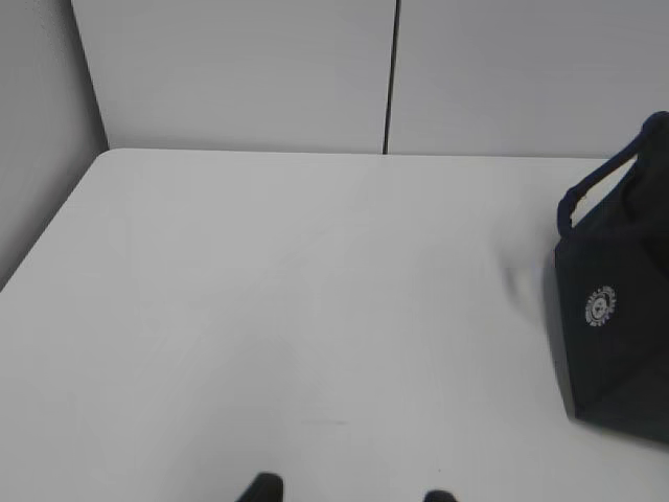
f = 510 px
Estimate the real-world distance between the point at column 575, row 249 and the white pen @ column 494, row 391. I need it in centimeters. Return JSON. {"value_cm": null}
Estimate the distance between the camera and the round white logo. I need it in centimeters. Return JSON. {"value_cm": 36.9}
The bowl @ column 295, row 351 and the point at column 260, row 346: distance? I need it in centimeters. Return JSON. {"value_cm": null}
